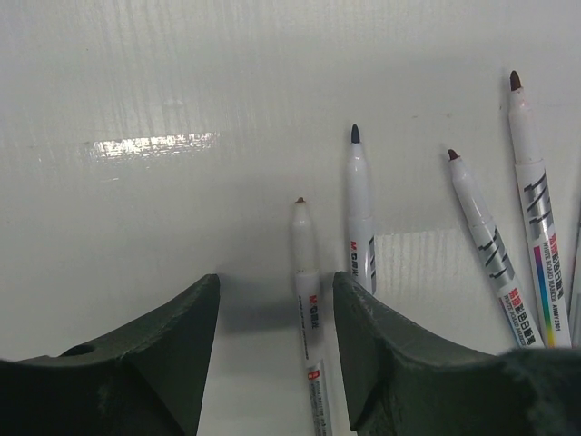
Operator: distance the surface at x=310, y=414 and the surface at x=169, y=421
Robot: I get 101 millimetres.
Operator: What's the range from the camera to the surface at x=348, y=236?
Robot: The surface at x=348, y=236 sits about 147 millimetres away.
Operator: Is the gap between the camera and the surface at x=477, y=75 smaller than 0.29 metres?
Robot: yep
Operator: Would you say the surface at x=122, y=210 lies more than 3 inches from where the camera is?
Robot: yep
